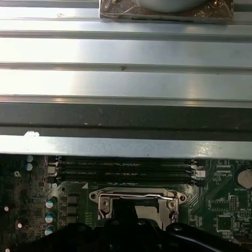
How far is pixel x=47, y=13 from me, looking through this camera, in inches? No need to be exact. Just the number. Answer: 10
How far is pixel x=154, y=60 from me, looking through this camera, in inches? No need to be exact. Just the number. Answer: 10
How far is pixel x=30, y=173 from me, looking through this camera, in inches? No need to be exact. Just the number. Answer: 8
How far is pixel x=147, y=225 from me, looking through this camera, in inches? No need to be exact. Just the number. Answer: 4
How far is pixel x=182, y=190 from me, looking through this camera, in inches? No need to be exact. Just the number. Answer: 9
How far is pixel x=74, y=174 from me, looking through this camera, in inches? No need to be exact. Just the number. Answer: 9
